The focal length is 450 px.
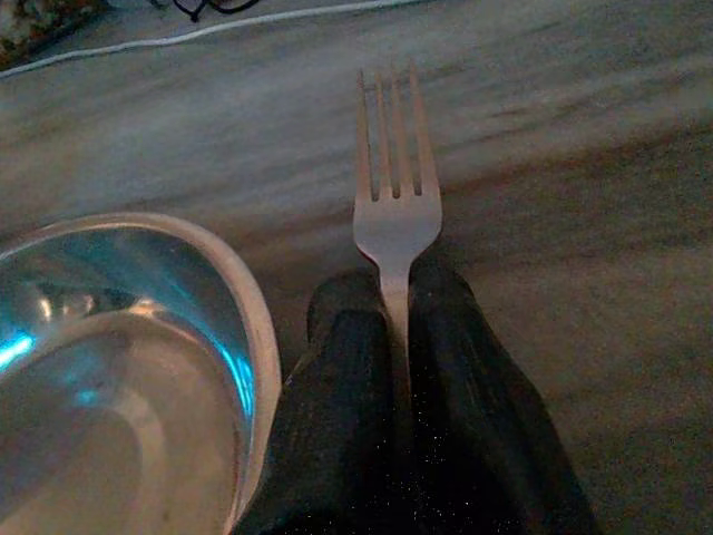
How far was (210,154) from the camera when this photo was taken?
0.186 m

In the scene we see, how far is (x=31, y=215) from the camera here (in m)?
0.191

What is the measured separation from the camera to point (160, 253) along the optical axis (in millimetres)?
127

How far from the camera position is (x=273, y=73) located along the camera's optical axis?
0.217 meters

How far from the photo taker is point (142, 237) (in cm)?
12.7

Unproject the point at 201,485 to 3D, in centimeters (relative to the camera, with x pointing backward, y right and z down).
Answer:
(-10.4, -3.6, 5.2)

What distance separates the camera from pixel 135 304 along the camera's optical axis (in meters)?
0.137

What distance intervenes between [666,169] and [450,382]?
95 millimetres

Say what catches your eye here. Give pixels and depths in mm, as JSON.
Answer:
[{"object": "fork", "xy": [396, 190], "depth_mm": 128}]

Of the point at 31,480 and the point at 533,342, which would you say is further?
the point at 31,480

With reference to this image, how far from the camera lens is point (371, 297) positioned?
88 millimetres

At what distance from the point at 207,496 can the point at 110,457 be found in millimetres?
32

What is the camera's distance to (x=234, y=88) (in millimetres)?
218

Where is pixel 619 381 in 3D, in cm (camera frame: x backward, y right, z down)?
(-8.7, 5.1, 2.4)

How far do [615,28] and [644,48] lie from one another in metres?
0.018

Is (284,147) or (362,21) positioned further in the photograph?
(362,21)

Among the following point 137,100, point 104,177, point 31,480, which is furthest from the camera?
point 137,100

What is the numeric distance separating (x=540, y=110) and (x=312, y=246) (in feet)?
0.284
